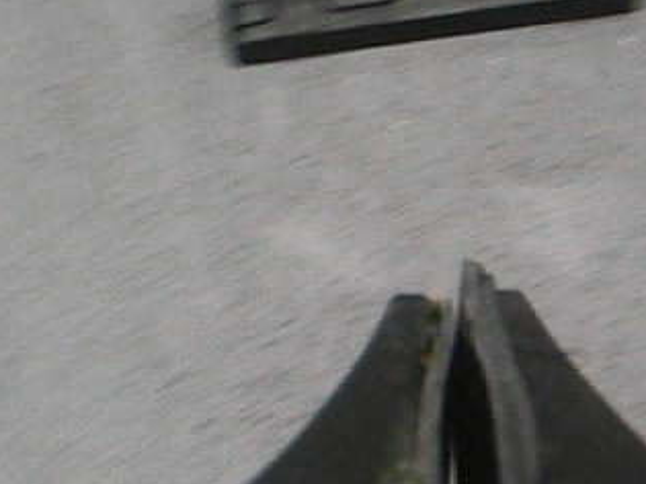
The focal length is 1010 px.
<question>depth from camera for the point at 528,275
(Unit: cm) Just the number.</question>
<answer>38.4</answer>
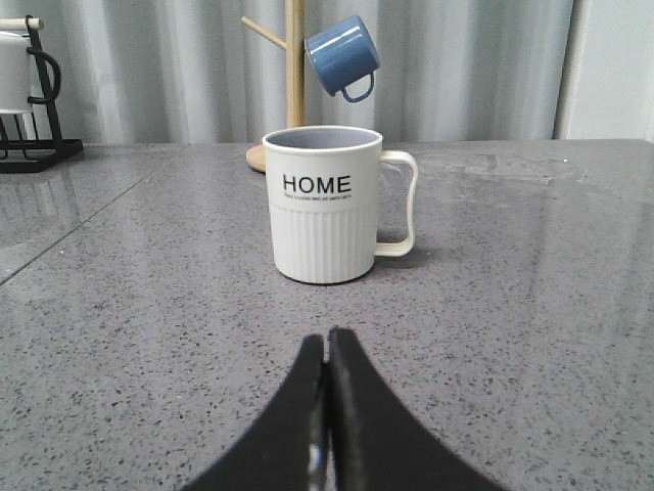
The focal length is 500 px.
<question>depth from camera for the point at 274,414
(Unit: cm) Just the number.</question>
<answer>8.0</answer>
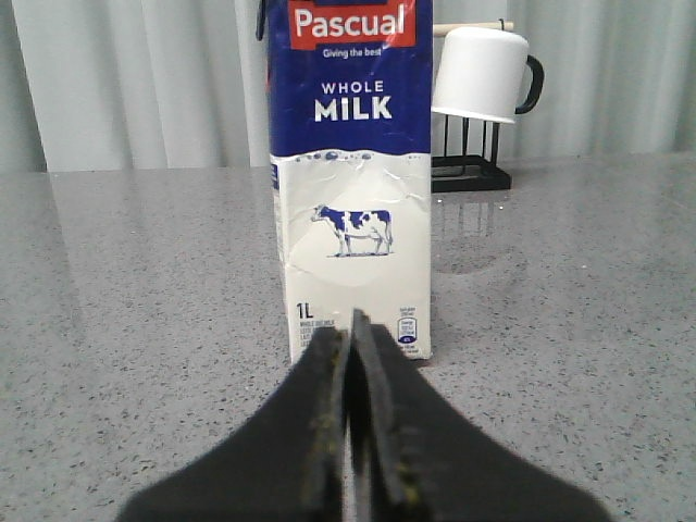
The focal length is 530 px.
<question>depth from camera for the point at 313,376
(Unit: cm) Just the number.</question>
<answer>8.7</answer>
